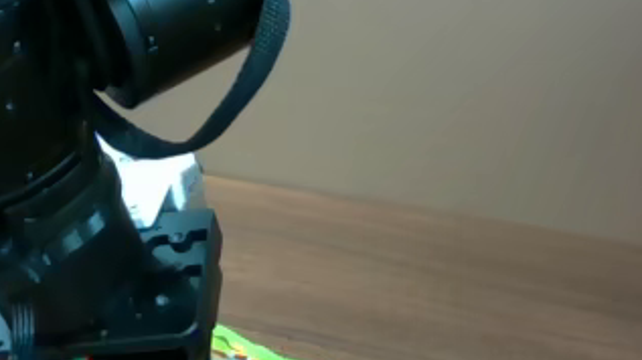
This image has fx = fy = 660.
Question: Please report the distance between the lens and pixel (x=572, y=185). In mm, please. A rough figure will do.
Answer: 636 mm or so.

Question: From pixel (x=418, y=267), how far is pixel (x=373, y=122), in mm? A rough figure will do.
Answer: approx 148 mm

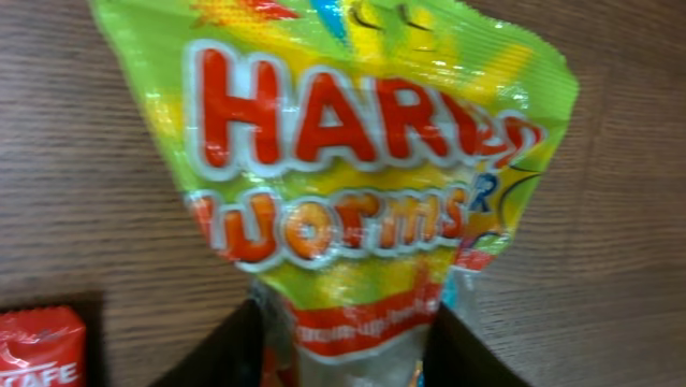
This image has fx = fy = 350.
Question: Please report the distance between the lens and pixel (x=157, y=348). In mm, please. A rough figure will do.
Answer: 112 mm or so.

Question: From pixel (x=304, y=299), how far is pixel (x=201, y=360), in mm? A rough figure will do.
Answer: approx 21 mm

